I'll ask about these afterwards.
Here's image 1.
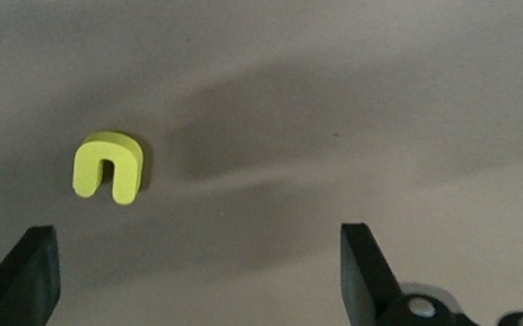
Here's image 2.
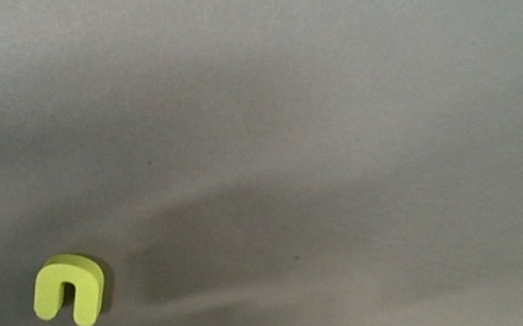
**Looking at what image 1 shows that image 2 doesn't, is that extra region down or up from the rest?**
Down

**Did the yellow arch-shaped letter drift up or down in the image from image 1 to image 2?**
Down

